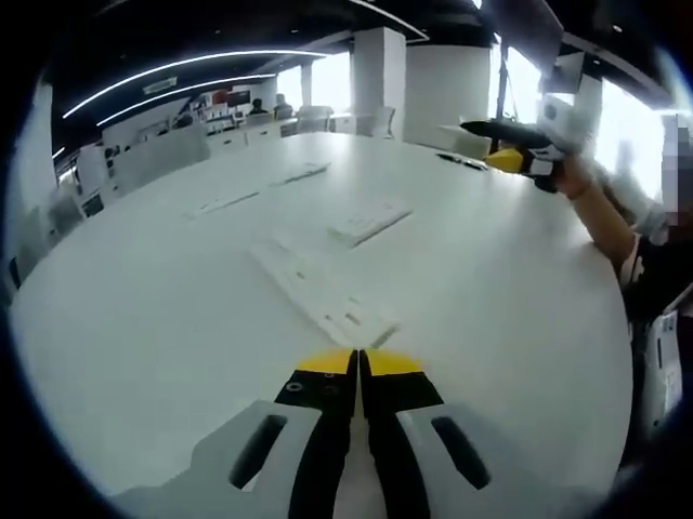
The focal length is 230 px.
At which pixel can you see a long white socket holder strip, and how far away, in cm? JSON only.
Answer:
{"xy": [319, 292], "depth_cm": 17.9}

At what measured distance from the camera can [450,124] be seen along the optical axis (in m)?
3.816

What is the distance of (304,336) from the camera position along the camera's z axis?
145 millimetres

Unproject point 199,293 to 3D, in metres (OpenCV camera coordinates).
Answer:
(-0.142, 0.036, 0.171)

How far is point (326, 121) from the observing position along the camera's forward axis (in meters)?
2.482

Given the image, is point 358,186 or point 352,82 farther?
point 352,82

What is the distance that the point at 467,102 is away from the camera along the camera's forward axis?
133.78 inches

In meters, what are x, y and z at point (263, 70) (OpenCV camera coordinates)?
(-2.454, -4.844, 4.237)

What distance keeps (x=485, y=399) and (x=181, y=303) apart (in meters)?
0.247

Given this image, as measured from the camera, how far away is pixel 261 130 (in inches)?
78.66

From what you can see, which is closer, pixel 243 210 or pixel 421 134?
pixel 243 210

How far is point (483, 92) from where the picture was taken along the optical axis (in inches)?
122.35

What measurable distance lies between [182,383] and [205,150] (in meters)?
1.008

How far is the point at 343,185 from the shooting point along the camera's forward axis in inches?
14.75

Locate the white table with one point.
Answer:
(162, 324)

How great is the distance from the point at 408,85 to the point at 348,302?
522.9 centimetres

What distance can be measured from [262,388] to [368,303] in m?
0.098

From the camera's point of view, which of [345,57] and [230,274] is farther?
[345,57]

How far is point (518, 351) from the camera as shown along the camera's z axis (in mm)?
125
